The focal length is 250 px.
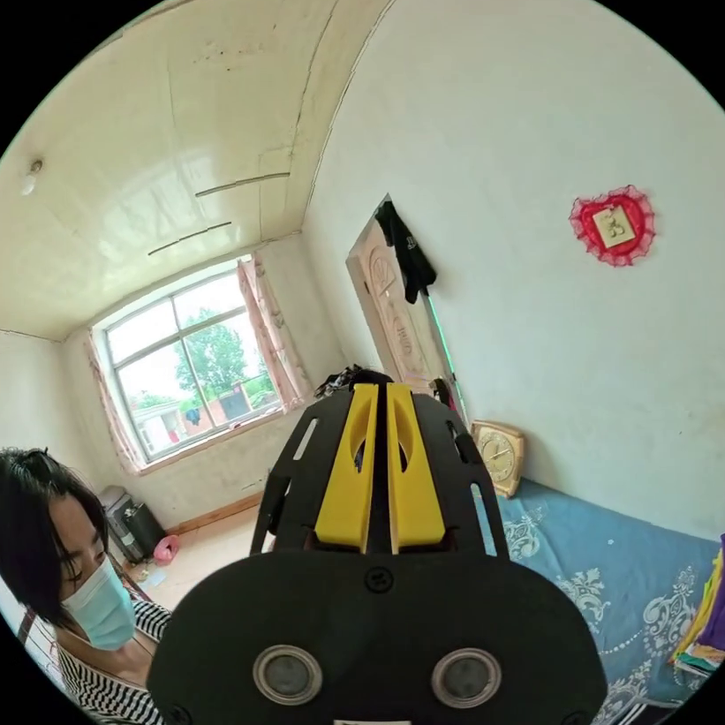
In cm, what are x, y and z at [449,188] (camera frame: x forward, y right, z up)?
(111.0, 44.1, 94.8)

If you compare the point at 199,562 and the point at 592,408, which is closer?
the point at 592,408

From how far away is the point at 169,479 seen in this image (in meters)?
2.98

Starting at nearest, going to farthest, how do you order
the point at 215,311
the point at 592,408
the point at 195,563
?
the point at 592,408, the point at 195,563, the point at 215,311

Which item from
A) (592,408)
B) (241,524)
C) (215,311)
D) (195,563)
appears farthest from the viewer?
(215,311)

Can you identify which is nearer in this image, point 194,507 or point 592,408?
point 592,408

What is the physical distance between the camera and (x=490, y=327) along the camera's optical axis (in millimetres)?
1200

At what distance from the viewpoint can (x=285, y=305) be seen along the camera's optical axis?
3.72 metres

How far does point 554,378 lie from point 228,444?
395.7 centimetres

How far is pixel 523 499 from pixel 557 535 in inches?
12.95

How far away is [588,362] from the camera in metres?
0.73

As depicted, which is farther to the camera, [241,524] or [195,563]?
[241,524]

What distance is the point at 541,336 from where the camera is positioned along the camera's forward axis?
36.30 inches

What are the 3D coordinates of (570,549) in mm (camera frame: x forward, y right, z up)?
(613, 886, -780)

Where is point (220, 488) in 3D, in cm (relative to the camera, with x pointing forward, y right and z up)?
(320.7, -227.7, -189.7)

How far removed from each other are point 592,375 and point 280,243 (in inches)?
170.72

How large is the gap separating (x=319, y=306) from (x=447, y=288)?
2.74m

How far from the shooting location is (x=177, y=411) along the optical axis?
3287 mm

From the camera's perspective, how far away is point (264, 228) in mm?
3372

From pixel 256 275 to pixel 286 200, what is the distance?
123.0 centimetres

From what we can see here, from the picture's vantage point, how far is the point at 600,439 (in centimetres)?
71.8

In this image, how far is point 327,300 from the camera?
12.639 feet

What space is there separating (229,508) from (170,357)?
2588mm
